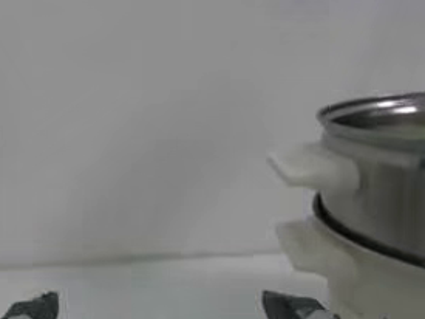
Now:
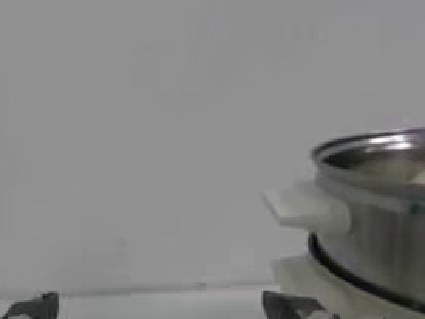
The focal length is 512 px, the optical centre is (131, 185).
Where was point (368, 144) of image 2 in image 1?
[375, 108]
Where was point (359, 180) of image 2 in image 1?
[368, 137]
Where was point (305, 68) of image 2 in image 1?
[308, 34]
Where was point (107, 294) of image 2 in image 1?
[107, 264]
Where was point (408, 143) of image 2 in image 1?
[415, 106]
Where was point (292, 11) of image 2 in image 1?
out of view
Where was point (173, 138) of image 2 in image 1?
[174, 106]
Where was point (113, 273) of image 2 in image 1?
[113, 242]
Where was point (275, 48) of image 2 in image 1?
[278, 13]
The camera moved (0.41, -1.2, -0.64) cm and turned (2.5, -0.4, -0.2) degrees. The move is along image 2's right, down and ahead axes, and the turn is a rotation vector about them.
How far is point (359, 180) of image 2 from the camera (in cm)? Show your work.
In image 1: (368, 137)
Lens distortion: small
With the camera's turn undone = (368, 137) rotated by (-2.5, 0.4, 0.2) degrees = (372, 160)
Shift in y = 160 − 180 = -20 px
Pixels from centre = 160 − 185 = -25 px
Depth = (focal length × move down − pixels from centre × move ahead) / shift = (512 × (-1.2) − (-25) × (-0.64)) / (-20) = (-614.4 − 16) / (-20) = -630.4 / (-20) = 31.5 cm
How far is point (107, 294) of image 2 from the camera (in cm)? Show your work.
In image 1: (107, 264)
Lens distortion: small
With the camera's turn undone = (107, 264) rotated by (-2.5, 0.4, 0.2) degrees = (110, 287)
Shift in y = 287 − 294 = -7 px, too small to triangulate
Depth by eye ≈ 71.5 cm
